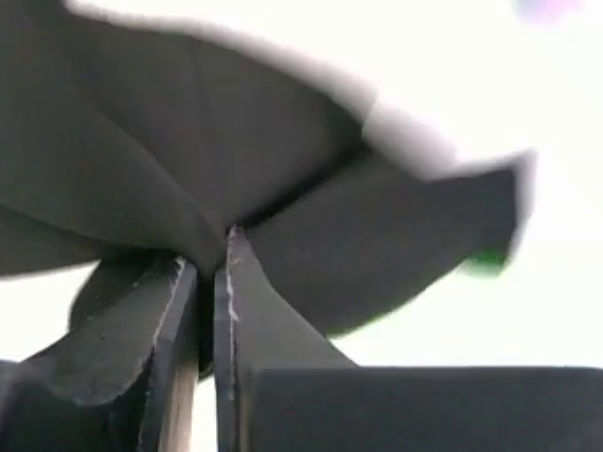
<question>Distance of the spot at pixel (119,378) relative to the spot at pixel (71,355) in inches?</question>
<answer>0.4</answer>
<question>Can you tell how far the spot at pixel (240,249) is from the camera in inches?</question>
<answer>5.1</answer>
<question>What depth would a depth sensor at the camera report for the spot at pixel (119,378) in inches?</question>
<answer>2.9</answer>
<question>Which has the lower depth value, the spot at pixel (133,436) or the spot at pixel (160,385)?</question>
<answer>spot at pixel (133,436)</answer>
